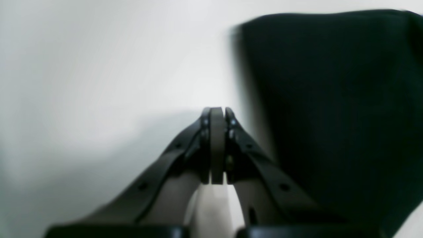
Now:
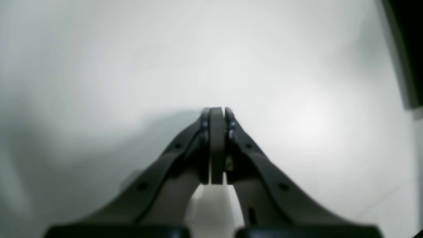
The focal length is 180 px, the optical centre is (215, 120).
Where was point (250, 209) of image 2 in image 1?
on the gripper
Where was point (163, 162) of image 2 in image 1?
on the gripper
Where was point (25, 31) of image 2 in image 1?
out of view
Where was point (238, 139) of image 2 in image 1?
on the gripper
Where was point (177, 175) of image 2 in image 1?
on the gripper
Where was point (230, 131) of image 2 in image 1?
on the gripper
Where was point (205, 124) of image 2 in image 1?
on the gripper
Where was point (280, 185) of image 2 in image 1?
on the gripper
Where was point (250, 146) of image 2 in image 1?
on the gripper
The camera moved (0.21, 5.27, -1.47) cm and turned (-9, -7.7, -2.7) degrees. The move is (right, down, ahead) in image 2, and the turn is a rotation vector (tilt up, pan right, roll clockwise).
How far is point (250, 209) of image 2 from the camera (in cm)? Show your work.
Same point in image 1: it moves with the camera, so can't triangulate
Depth ≈ 7.8 cm
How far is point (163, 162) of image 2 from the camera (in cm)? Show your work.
Same point in image 1: it moves with the camera, so can't triangulate
Depth ≈ 7.4 cm
